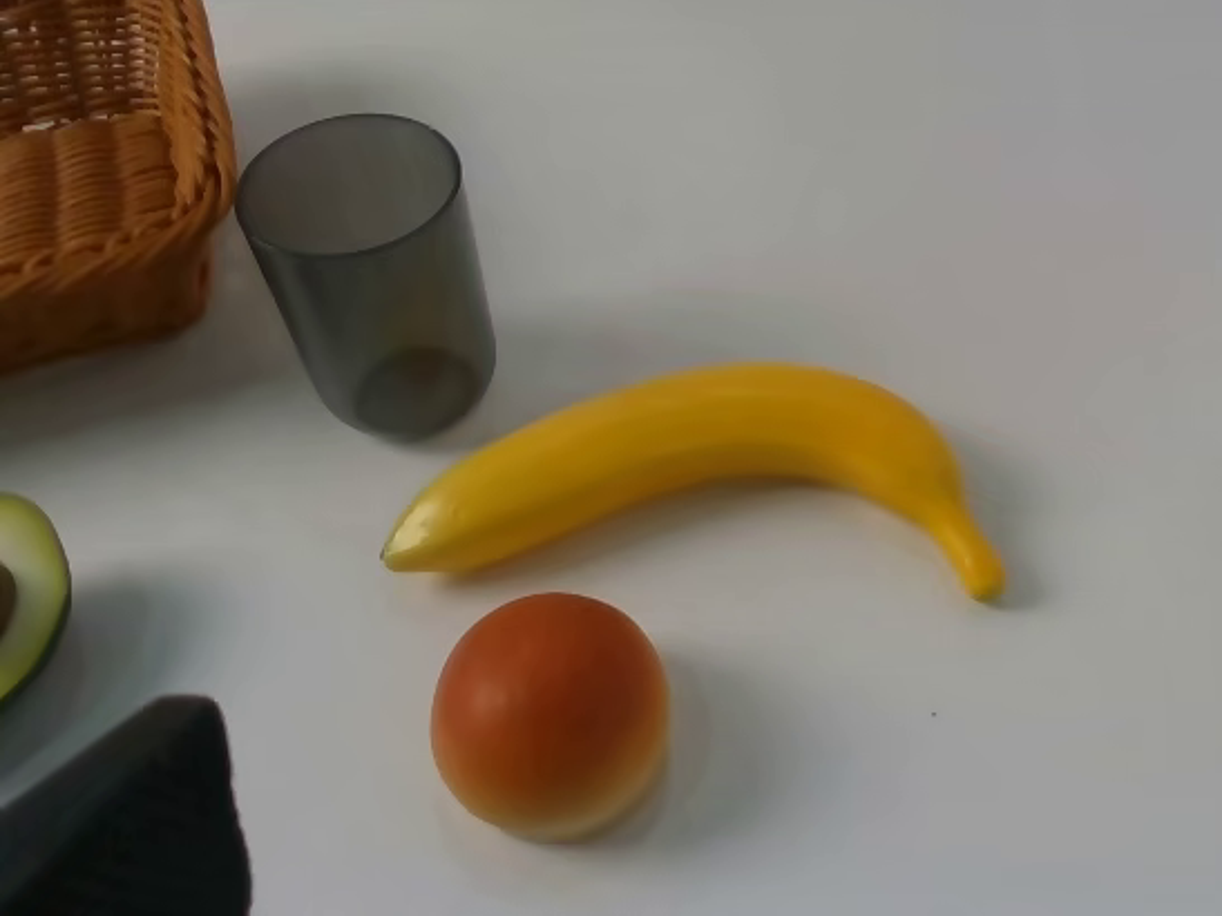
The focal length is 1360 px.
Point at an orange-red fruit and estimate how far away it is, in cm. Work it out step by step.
Location: (552, 709)
Opposite edges: (550, 595), (550, 841)
Size in pixels = 841 - 595 = 246 px
Physical size ~ 6.5 cm
Depth = focal length * physical size / size in pixels = 1360 * 6.5 / 246 = 35.9 cm
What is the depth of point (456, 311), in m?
0.448
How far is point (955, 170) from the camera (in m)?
0.572
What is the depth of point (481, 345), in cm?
47.2
